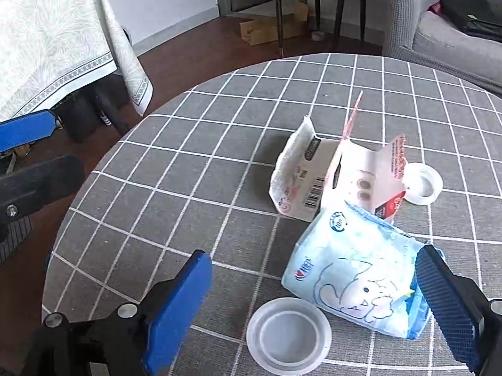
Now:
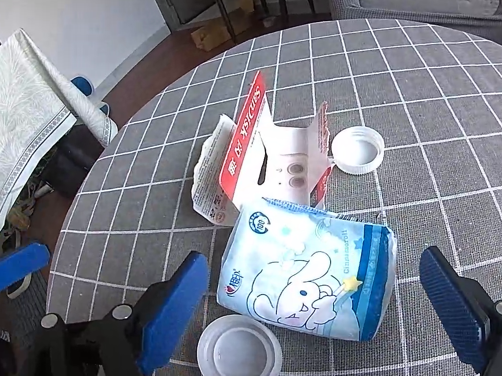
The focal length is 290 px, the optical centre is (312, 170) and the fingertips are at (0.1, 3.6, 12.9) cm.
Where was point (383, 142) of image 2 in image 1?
[441, 183]
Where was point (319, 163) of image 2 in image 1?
[390, 185]
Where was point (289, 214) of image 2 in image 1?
[363, 221]
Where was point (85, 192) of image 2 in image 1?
[131, 142]
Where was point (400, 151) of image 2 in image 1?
[450, 194]
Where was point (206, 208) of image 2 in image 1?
[278, 195]
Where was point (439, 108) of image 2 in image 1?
[485, 168]
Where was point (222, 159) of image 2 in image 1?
[300, 156]
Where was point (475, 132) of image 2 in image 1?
out of view
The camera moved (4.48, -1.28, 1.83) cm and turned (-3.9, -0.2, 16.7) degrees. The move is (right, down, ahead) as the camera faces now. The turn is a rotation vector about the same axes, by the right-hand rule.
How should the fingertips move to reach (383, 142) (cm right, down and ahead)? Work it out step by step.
In image 1: (441, 183)
Lens distortion: too large to triangulate
Depth ≈ 16.7 cm
Right of the camera = (x − centre x) × depth ÷ focal length = (383 − 312) × 16.7 ÷ 290 = 4.1 cm
Down from the camera = (y − centre y) × depth ÷ focal length = (142 − 170) × 16.7 ÷ 290 = -1.6 cm
Offset = (right, down, depth) − fingertips = (4.1, -1.6, 16.7) − (0.1, 3.6, 12.9) = (4.0, -5.2, 3.8) cm
Between the fingers? no
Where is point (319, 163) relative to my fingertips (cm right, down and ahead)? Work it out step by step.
In image 1: (390, 185)
Lens distortion: small
With the camera's turn undone = (390, 185) rotated by (3.9, 0.2, -16.7) degrees = (389, 142)
Disparity in x = 389 − 319 = 70 px
Pixels from centre = 389 − 312 = 77 px
Depth = (focal length × move right − pixels from centre × move ahead) ÷ disparity = (290 × 4.48 − 77 × 1.83) ÷ 70 = (1299.2 − 140.91) ÷ 70 = 1158.29 ÷ 70 = 16.5 cm
Right of the camera = (x − centre x) × depth ÷ focal length = (319 − 312) × 16.5 ÷ 290 = 0.4 cm
Down from the camera = (y − centre y) × depth ÷ focal length = (163 − 170) × 16.5 ÷ 290 = -0.4 cm
Offset = (right, down, depth) − fingertips = (0.4, -0.4, 16.5) − (0.1, 3.6, 12.9) = (0.3, -4.0, 3.6) cm
Between the fingers? no
